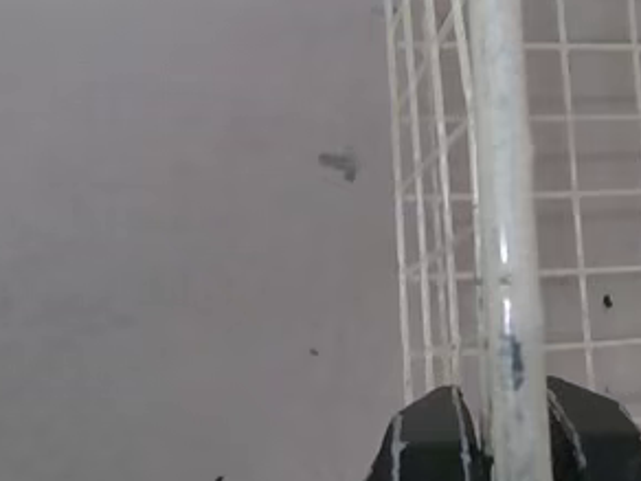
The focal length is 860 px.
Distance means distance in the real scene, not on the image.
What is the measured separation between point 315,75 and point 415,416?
10.7 cm

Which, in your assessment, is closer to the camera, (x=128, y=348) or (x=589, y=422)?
(x=589, y=422)

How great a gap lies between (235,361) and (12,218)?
0.159ft

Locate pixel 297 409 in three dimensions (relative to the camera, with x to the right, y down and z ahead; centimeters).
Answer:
(-0.4, 3.2, 16.0)

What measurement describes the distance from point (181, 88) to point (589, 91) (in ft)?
0.266

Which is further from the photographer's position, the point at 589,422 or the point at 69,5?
the point at 69,5

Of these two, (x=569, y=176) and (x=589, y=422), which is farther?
(x=569, y=176)

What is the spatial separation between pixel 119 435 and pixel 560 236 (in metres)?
0.092

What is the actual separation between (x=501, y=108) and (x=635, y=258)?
112mm

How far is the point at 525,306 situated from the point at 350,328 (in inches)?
3.83

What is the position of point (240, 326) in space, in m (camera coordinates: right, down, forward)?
(-0.015, 0.016, 0.162)

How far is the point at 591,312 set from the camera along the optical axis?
165 mm

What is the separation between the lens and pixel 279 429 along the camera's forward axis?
159mm

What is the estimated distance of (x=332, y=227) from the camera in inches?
6.54

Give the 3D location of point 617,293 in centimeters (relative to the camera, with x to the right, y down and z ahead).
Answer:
(5.9, 1.0, 16.6)

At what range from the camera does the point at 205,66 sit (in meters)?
0.171

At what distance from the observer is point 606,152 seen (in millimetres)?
171

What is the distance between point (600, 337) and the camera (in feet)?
0.538

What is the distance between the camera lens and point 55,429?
0.158 m

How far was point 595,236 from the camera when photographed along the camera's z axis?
0.168 metres

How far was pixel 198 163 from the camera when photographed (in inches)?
6.61
